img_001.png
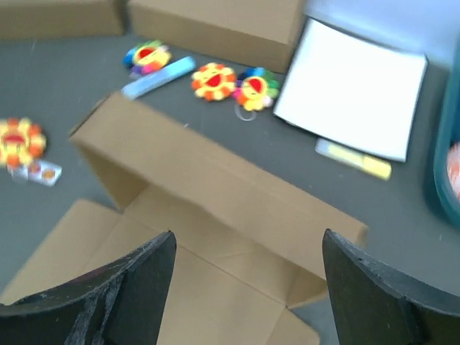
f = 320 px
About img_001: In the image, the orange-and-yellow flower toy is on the left.
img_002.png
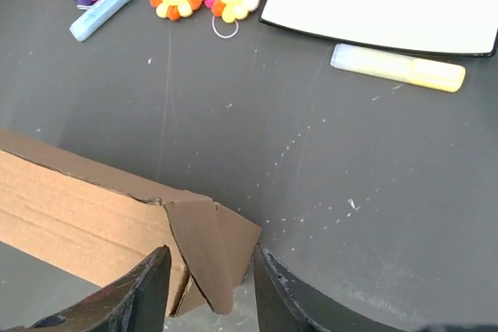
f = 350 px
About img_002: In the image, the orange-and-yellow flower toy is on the left.
